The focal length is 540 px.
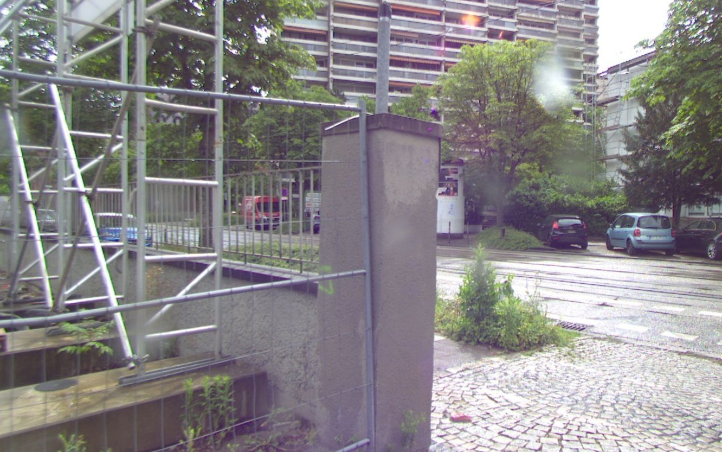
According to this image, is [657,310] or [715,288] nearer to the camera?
[657,310]

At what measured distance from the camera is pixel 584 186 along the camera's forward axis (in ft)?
100

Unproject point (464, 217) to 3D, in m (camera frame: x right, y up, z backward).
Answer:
(5.67, 0.41, -28.99)

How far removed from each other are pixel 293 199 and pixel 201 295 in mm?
1529

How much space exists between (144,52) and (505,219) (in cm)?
2986

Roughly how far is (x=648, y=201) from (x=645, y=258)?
9.31m

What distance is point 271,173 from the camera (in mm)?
4343

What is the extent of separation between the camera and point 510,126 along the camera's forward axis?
25007 millimetres

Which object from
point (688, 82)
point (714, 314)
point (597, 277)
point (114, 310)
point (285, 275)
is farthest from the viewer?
point (688, 82)

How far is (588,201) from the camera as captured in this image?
27813 millimetres

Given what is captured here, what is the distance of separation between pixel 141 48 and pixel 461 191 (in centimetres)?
2608

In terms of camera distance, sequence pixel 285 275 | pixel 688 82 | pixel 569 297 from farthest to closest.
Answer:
pixel 688 82 > pixel 569 297 > pixel 285 275

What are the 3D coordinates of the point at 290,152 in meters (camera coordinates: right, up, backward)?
(-4.71, 4.81, -37.27)

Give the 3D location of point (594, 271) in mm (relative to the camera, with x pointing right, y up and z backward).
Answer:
(6109, -1146, -13564)

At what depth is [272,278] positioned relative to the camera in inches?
157

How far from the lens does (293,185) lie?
13.5 feet

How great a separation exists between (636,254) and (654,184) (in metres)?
6.19

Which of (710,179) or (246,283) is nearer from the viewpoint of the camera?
(246,283)

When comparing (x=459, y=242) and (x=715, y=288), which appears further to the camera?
(x=459, y=242)

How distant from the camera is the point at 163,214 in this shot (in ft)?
19.7

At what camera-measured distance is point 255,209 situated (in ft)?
14.9

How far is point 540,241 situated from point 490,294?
17052mm

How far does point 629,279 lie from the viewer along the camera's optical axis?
11.9m
